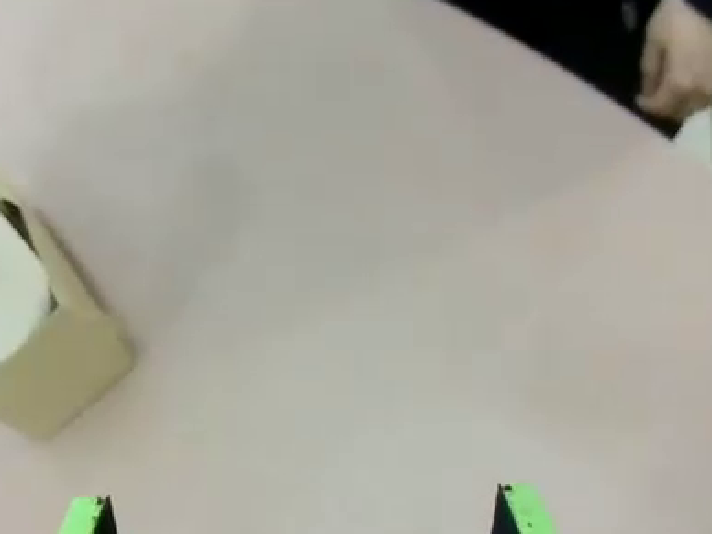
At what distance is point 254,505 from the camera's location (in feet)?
1.16

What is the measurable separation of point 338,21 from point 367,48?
44mm

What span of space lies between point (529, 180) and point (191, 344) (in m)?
0.24

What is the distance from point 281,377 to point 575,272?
19.0 centimetres

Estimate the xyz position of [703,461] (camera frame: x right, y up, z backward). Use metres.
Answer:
(0.201, -0.103, -0.333)

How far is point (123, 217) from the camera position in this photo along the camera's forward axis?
462 mm

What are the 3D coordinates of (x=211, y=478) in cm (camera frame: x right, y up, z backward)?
(-8.2, -12.2, -36.5)

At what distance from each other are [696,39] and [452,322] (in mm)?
278

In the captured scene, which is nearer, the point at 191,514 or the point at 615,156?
the point at 191,514

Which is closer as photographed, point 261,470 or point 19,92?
point 261,470

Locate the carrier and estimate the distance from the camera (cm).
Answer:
[35, 373], 34.7 cm

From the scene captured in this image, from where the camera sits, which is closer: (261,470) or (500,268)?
(261,470)

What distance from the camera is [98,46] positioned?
22.15 inches

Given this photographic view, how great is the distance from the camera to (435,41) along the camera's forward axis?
502 mm

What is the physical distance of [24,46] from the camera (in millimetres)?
587

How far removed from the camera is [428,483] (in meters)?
0.35

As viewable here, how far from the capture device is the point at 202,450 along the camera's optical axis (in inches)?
14.71

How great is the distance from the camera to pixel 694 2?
41.0 cm
